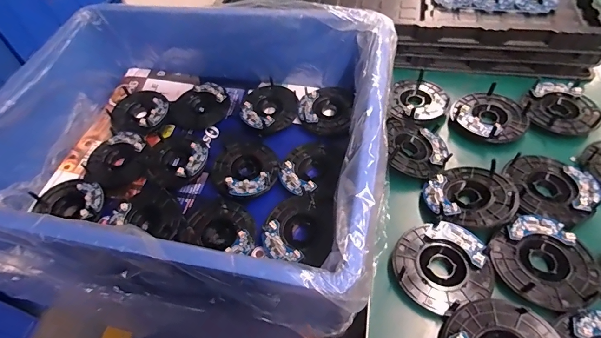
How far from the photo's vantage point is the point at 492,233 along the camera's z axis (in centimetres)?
41.8

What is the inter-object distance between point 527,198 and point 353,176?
0.244 m

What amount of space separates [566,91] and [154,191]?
25.39 inches

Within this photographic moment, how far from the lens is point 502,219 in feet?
1.333

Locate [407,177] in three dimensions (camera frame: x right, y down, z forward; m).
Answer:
(0.146, 0.012, 0.478)

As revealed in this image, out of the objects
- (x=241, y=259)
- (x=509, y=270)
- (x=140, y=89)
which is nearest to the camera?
(x=241, y=259)

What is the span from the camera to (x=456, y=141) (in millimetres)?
532

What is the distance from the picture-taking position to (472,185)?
45.3cm

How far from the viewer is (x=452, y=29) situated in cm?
58.2

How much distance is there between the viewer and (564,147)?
511 mm

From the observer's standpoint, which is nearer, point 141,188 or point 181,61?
point 141,188

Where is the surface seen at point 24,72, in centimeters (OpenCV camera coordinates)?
(-41.6, -14.5, 49.3)

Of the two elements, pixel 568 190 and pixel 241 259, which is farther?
pixel 568 190

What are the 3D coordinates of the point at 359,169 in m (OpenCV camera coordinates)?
(0.060, 0.001, 0.356)

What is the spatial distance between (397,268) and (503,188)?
0.560 ft

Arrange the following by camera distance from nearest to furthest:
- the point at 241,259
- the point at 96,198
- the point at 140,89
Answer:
1. the point at 241,259
2. the point at 96,198
3. the point at 140,89

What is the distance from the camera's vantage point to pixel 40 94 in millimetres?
512

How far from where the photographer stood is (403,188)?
1.584 ft

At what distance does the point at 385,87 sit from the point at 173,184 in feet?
1.105

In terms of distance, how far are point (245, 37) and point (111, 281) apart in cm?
41.3

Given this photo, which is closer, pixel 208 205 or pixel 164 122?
pixel 208 205

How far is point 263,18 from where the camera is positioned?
21.36 inches

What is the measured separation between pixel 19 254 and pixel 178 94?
13.99 inches
